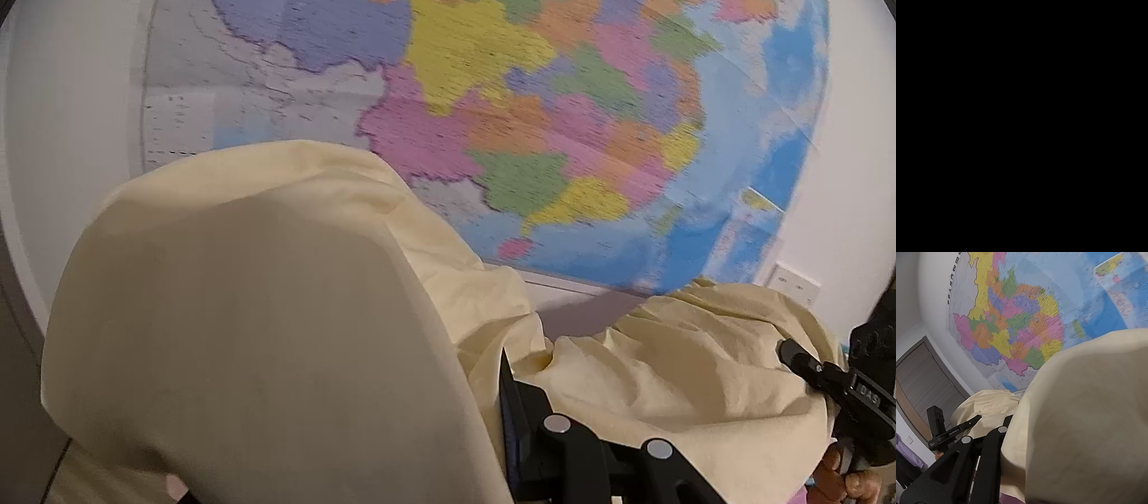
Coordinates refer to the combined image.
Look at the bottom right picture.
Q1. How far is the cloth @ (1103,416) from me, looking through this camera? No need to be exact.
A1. 6 centimeters from the camera.

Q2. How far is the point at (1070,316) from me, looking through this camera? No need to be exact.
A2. 22 centimeters from the camera.

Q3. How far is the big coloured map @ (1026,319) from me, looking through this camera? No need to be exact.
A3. 30 centimeters from the camera.

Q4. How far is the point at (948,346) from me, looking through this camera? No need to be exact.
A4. 87 centimeters from the camera.

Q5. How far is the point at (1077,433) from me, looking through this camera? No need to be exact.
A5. 6 centimeters from the camera.

